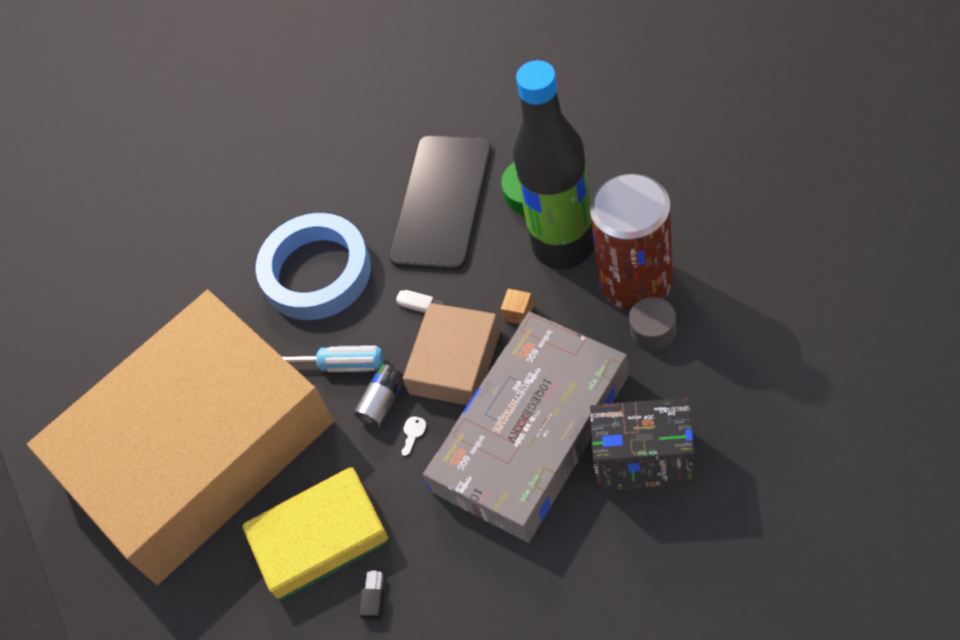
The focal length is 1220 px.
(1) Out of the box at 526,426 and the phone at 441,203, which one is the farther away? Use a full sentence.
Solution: Of the two, the box at 526,426 and the phone at 441,203, the farther is the phone.
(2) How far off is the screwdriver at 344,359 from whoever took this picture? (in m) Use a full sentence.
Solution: The estimated depth of the screwdriver at 344,359 from the camera is 1.092 m.
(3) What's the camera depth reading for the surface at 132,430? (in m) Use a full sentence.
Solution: Looking through the camera, the surface at 132,430 is about 1.036 m away.
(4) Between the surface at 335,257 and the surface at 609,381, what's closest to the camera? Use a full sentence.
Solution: Of the surface at 335,257 and the surface at 609,381, the one in front from the camera's view is the surface at 609,381.
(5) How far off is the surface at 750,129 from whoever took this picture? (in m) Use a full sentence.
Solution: The camera's distance to the surface at 750,129 comes out to 1.182 m.
